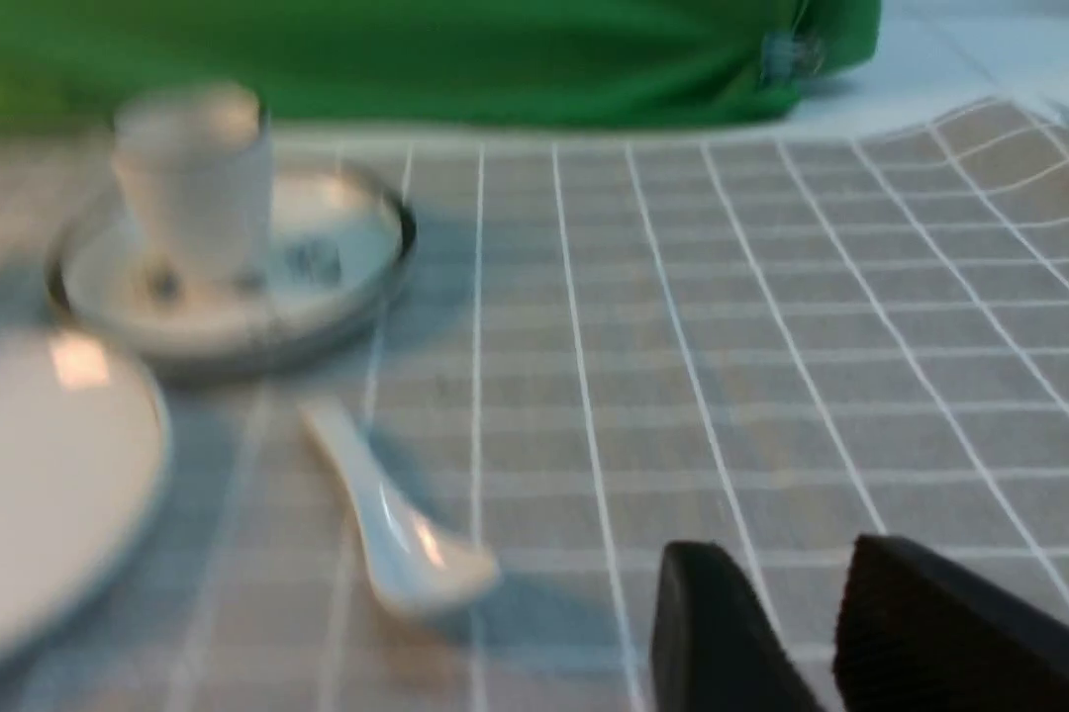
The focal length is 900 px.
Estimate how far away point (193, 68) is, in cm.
64.5
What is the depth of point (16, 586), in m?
0.323
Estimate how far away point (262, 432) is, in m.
0.394
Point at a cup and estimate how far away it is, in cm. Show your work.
Location: (193, 164)
Endpoints: (124, 196), (272, 181)
Span in the image = sqrt((272 - 124)^2 + (196 - 181)^2) = 149 px
Real span ≈ 7.1 cm
Distance from the camera = focal length * real span / span in the image = 900 * 7.1 / 149 = 42.9 cm
